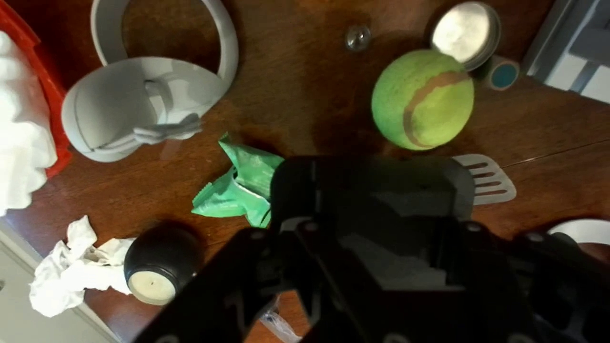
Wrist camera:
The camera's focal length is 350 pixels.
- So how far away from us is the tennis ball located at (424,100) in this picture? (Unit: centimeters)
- 19.2 centimeters.
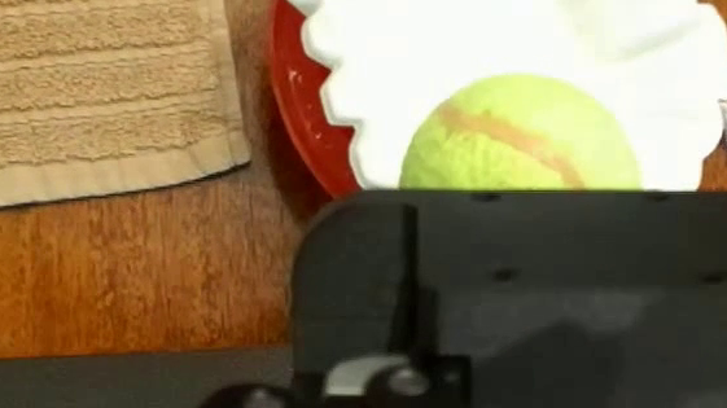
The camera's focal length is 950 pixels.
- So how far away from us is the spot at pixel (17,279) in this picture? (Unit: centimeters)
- 33.0 centimeters.
